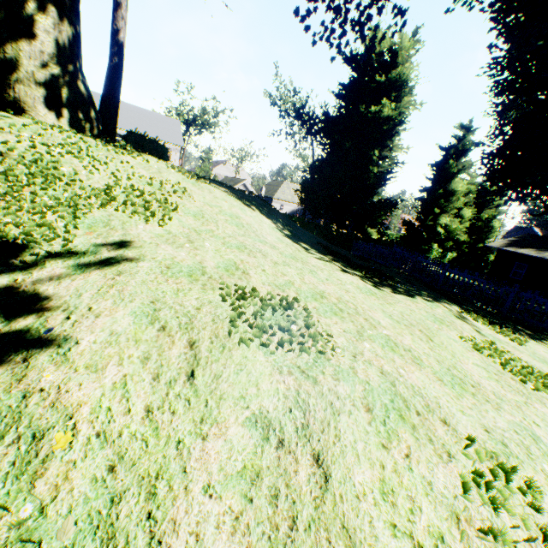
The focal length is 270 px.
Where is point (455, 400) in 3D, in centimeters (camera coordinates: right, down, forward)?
(203, 141, 305)

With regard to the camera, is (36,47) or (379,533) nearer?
(379,533)

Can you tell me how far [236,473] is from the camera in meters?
1.83

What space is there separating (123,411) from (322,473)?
151 centimetres

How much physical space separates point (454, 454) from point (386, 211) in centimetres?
3280

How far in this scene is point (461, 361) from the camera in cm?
422

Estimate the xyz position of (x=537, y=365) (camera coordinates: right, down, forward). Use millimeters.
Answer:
(5075, 1758, 5281)

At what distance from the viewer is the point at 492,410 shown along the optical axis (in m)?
3.13

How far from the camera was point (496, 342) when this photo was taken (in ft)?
19.1

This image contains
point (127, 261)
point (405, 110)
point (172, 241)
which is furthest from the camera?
point (405, 110)

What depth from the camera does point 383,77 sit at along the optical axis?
98.1 feet

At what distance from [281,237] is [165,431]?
6.90 metres

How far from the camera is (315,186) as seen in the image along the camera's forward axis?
3891 centimetres

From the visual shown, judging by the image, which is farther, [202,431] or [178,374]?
[178,374]

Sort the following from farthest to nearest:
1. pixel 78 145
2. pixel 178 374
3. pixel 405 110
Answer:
pixel 405 110 > pixel 78 145 > pixel 178 374

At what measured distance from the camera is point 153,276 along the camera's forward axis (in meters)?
3.41

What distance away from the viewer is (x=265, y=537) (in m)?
1.61

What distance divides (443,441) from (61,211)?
5664 mm

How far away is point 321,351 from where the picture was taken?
2.96m

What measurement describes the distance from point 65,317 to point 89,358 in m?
0.73

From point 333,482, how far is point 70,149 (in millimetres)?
8035

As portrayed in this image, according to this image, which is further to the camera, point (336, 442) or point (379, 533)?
point (336, 442)

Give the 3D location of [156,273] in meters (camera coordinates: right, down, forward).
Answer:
(-1.50, -0.01, 3.49)
